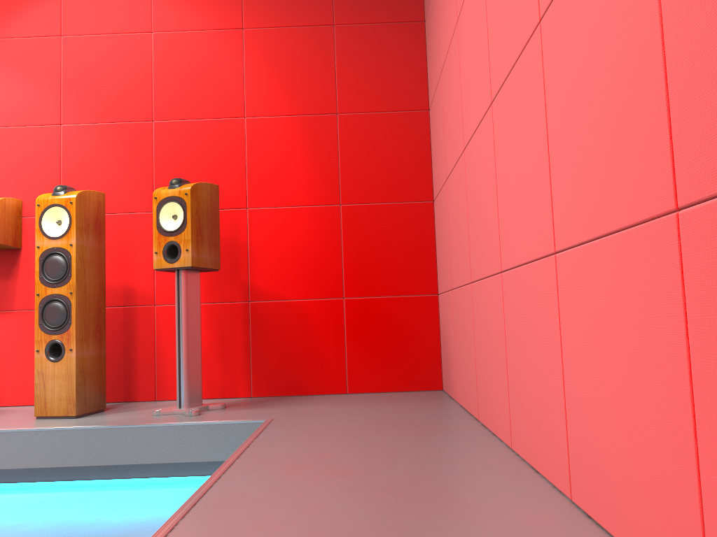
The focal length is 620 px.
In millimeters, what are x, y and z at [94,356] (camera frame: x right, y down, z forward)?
(-1214, 407, 2851)

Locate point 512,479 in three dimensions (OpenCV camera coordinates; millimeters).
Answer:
(355, 486, 1429)

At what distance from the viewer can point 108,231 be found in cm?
332

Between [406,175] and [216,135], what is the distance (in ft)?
3.44

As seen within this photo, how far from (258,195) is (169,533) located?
93.0 inches

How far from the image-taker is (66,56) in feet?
11.2

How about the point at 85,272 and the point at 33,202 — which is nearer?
the point at 85,272

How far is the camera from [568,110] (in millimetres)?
1167

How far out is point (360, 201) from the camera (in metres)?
3.32

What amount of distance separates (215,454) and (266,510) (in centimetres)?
126

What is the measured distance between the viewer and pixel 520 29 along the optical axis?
1.48m

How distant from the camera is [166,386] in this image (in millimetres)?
3244

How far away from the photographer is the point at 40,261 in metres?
2.79

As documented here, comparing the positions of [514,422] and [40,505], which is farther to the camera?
[40,505]

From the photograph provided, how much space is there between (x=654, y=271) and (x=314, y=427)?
1.60 metres

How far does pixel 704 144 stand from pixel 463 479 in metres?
0.98

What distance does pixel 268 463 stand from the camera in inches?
66.6

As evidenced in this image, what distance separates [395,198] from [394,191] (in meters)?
0.04

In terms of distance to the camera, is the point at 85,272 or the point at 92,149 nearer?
the point at 85,272

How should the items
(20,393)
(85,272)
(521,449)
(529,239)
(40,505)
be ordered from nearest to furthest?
1. (529,239)
2. (521,449)
3. (40,505)
4. (85,272)
5. (20,393)

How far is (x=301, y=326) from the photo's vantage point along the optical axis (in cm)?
326

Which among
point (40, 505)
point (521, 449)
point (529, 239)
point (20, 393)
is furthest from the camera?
point (20, 393)

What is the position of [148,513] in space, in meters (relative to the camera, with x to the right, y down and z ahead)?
(-0.72, 0.84, 2.12)
